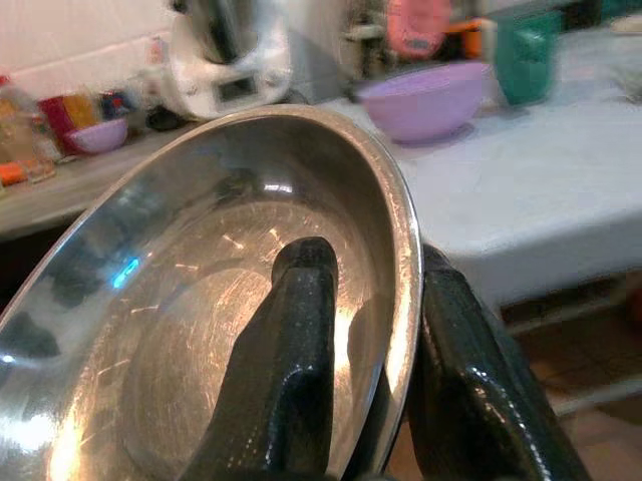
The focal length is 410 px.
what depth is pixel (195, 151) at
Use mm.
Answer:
172 mm
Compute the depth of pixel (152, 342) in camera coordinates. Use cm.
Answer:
16.4 cm
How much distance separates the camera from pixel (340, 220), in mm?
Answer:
140 mm
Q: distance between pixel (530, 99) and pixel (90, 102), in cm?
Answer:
114.2 cm
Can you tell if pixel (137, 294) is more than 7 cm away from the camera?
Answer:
yes
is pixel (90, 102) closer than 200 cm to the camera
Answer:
yes
